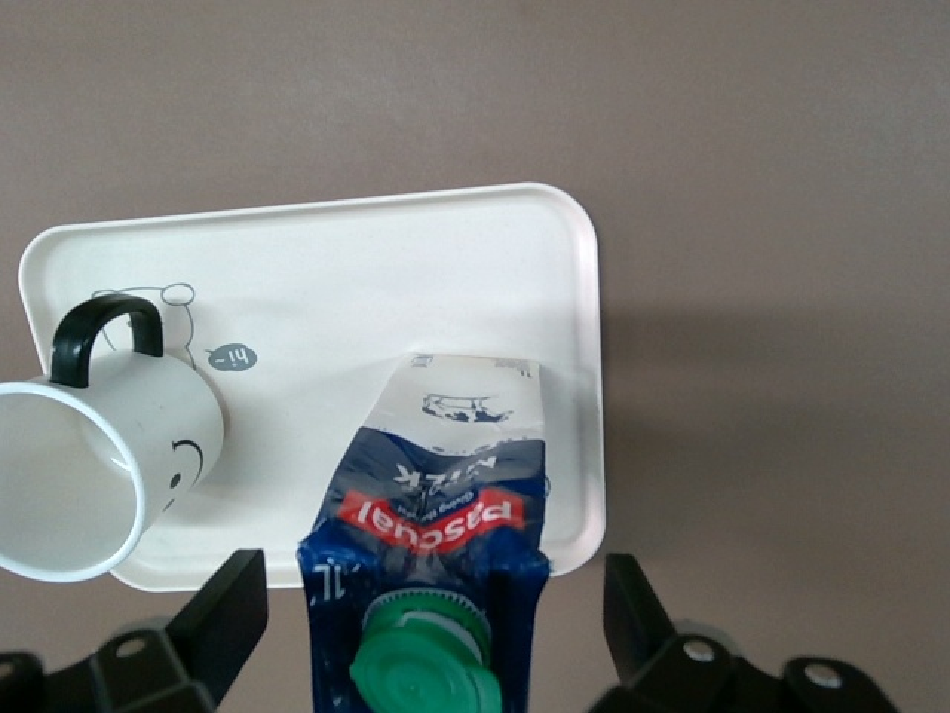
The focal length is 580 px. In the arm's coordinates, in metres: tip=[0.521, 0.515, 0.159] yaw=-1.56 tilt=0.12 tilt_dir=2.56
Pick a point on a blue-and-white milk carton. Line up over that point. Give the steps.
Blue-and-white milk carton: at (438, 490)
Going straight down, the gripper lands at: (440, 568)
Gap right in the picture ≈ -0.002 m
Gap up in the picture ≈ 0.016 m
Picture right, in the arm's axes = (cos(yaw), sin(yaw)) = (cos(-1.56), sin(-1.56)) = (0.011, -1.000)
Picture up, in the arm's axes = (-sin(yaw), cos(yaw)) = (1.000, 0.011)
Move = gap right * picture right + gap up * picture up = -0.002 * (0.011, -1.000) + 0.016 * (1.000, 0.011) = (0.016, 0.002) m
New position = tip + move = (0.521, 0.515) + (0.016, 0.002) = (0.537, 0.517) m
Length of the move = sqrt(0.016^2 + 0.002^2) = 0.016 m
Lined up already (within 0.02 m)? 0.016 < 0.02, so yes
